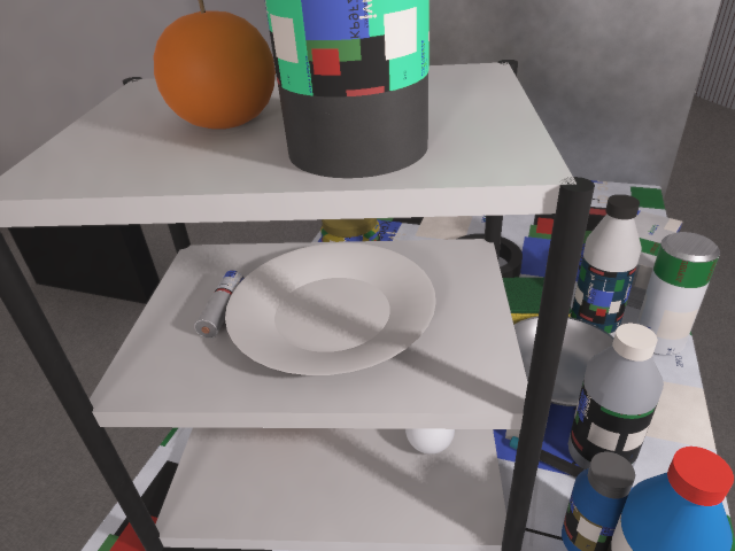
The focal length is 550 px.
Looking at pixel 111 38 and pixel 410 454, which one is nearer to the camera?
pixel 410 454

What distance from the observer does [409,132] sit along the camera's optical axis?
10.45 inches

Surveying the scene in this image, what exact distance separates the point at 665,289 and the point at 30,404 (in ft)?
5.928

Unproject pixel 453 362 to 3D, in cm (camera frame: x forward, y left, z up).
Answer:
(38.2, -6.0, -6.1)

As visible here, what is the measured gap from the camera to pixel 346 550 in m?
0.452

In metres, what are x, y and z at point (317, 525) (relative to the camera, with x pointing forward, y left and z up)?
(0.457, 0.042, -0.209)

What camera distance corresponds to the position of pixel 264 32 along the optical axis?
101.27 inches

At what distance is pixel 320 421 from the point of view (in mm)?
357

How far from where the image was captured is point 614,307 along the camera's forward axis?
0.600 meters

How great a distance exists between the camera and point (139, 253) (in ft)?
6.511

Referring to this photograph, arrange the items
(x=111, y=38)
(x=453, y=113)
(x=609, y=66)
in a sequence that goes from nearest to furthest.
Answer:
(x=453, y=113) < (x=609, y=66) < (x=111, y=38)

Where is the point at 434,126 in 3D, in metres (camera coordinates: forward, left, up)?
(0.317, -0.039, 0.086)

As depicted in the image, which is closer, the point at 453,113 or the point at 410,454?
the point at 453,113

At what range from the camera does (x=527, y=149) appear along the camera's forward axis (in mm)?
283

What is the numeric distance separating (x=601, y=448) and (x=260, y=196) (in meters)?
0.381

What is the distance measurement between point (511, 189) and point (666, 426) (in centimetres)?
40.7

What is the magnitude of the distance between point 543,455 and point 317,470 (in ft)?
0.687

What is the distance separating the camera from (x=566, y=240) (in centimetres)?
25.8

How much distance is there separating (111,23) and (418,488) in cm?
255.6

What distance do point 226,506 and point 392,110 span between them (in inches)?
15.00

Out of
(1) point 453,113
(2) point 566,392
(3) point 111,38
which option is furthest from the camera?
(3) point 111,38

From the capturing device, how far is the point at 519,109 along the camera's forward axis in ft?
1.087

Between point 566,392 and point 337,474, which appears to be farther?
point 566,392
